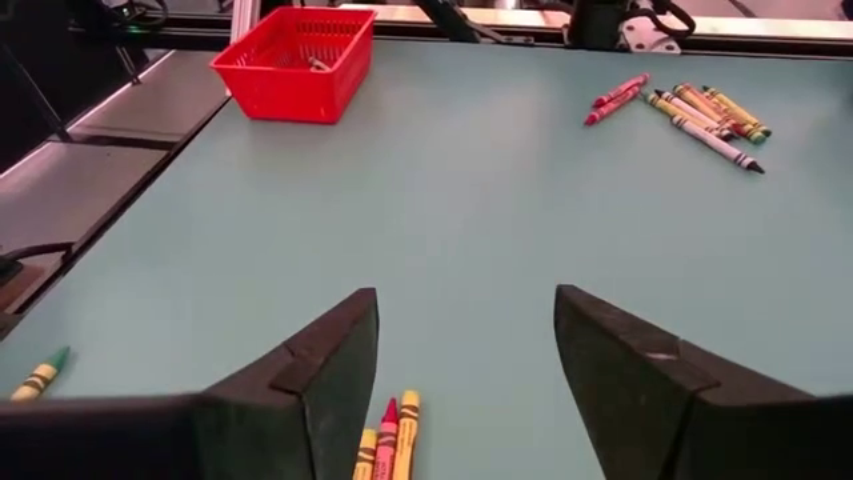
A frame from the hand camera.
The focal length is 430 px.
(1) Keeping the red crayon at pixel 641,79 visible while masking the yellow crayon at pixel 409,404, from which side of the image should a card slide in: right or left?
(1) left (2) right
Solution: (1) left
(2) Suppose the yellow crayon at pixel 409,404 is centered in the frame; which way should the camera turn to center the green-tipped crayon at pixel 45,372 instead, left or right?
(1) right (2) left
Solution: (2) left
(3) If a vertical line is drawn on the image halfway between the red crayon at pixel 641,79 and the green-tipped crayon at pixel 45,372, is the green-tipped crayon at pixel 45,372 to its right or left?
(1) right (2) left
Solution: (2) left
(4) Of the two upright gridlines in a rule-of-thirds overlay, which one, right or left, is more distant from the red bin at pixel 283,91?
(1) left (2) right
Solution: (2) right
